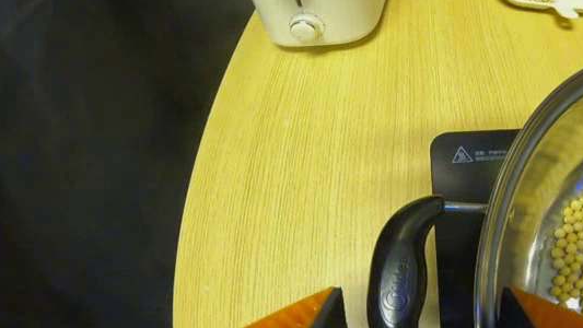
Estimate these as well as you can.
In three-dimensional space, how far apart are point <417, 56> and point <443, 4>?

0.106 m

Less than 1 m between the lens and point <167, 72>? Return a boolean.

true

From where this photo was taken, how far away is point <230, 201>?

0.306 m

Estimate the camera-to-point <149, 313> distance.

0.312 m

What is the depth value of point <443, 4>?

0.342 m

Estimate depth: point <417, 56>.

0.314 m

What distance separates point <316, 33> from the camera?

0.316 m

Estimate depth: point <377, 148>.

0.279 m

